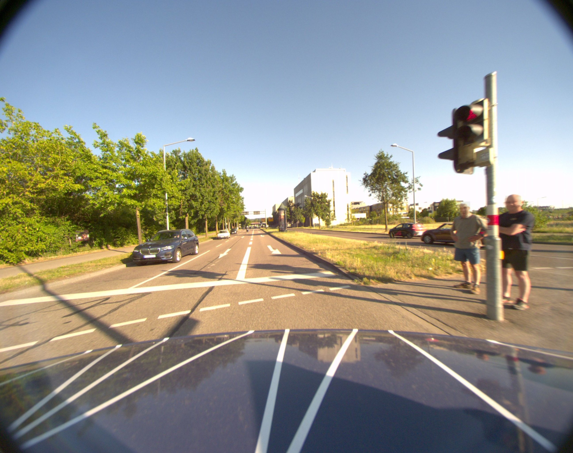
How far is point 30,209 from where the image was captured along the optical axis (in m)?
10.8

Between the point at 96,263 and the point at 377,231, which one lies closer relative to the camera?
the point at 96,263

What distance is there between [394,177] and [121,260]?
29.1m

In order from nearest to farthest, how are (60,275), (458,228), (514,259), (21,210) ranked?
1. (514,259)
2. (458,228)
3. (60,275)
4. (21,210)

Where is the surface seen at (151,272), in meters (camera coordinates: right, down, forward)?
(-5.95, 1.91, 8.83)

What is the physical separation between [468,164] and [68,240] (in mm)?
21788

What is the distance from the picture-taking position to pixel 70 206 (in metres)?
14.7

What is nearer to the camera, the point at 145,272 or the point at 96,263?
the point at 145,272

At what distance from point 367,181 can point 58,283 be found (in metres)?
29.0

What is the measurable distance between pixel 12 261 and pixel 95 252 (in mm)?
5825

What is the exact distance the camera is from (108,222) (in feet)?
59.5

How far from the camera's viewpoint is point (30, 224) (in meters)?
10.7

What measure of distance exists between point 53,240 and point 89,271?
297 inches

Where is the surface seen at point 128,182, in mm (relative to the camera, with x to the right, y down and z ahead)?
(-9572, -2782, 12127)

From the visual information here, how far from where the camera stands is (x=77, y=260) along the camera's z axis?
12.6 meters

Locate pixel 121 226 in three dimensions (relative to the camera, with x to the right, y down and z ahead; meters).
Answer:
(-16.78, -0.19, 20.25)

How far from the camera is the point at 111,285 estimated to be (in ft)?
22.6

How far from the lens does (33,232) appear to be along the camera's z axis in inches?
476

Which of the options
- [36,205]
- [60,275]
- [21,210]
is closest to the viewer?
[60,275]

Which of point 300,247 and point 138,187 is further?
point 138,187

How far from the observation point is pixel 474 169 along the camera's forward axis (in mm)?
3074

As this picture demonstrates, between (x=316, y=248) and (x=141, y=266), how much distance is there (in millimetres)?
8917

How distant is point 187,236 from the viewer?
40.1 ft
